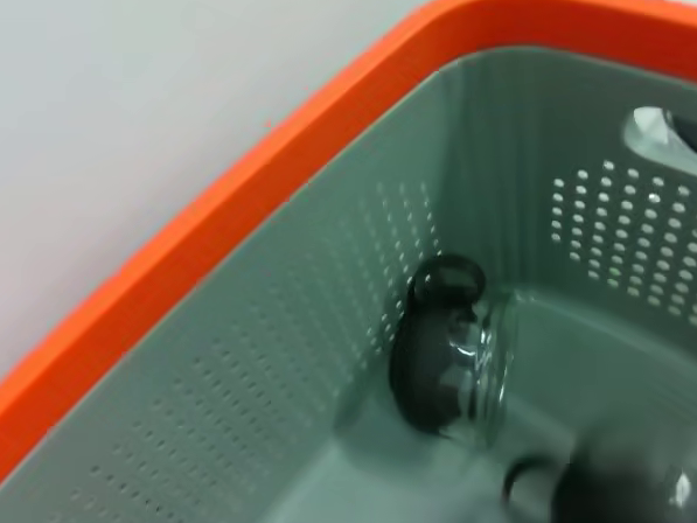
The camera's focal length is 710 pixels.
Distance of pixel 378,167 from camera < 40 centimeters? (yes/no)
Yes.
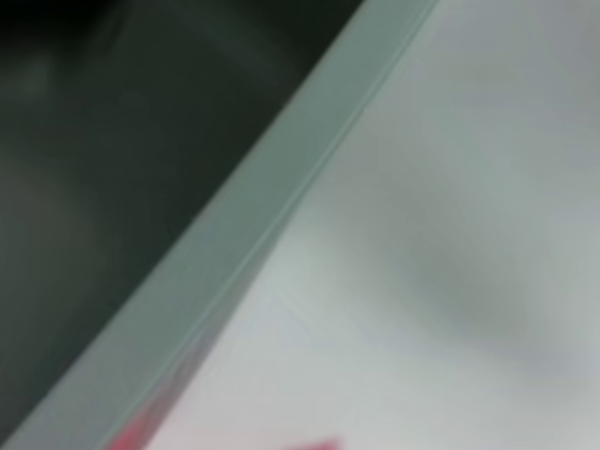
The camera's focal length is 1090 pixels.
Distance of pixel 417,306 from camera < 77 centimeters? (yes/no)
Yes.
